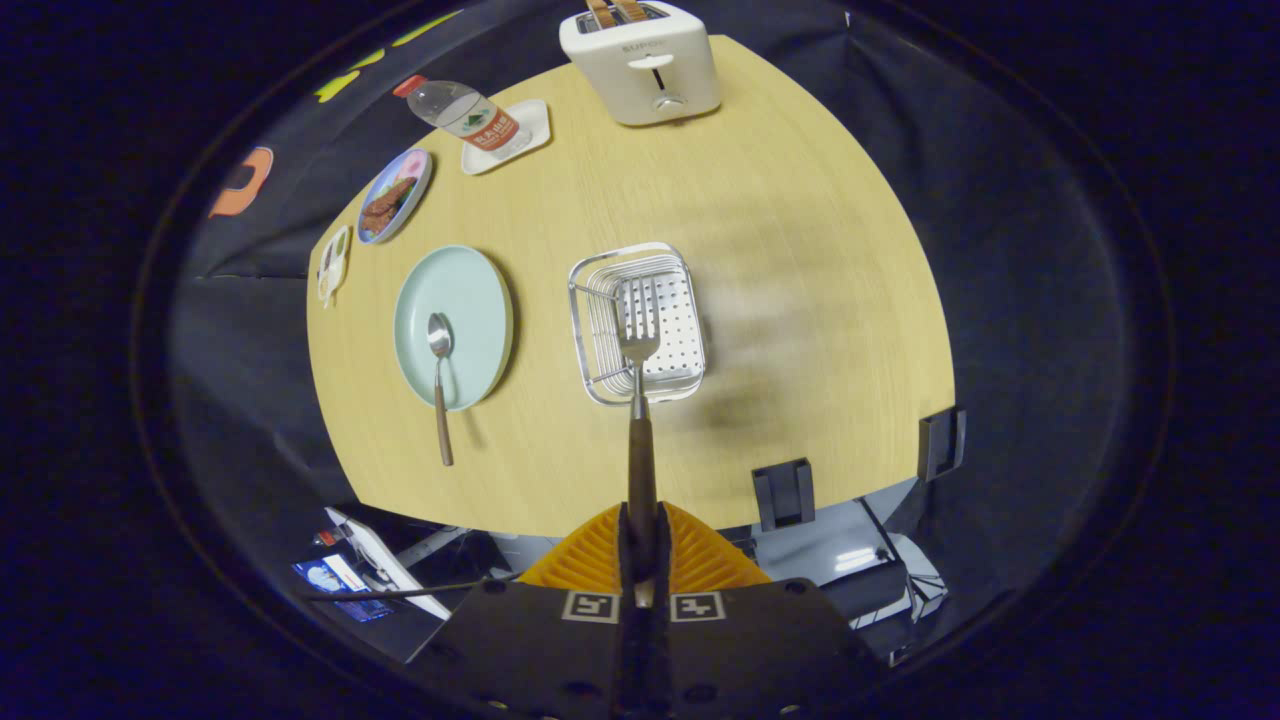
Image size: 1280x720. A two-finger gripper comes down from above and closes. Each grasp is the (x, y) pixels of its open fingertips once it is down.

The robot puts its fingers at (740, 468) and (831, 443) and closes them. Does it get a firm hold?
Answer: No

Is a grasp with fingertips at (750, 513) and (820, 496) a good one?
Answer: Yes

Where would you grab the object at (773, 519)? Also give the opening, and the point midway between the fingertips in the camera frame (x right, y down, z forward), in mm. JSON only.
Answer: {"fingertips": [[745, 504], [822, 486]], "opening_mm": 77, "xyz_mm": [127, 140, 259]}

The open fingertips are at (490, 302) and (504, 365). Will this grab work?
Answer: No

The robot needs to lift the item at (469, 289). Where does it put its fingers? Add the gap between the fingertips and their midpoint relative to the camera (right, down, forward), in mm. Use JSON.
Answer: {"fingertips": [[472, 322], [524, 345]], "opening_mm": 80, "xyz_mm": [-159, -39, 308]}

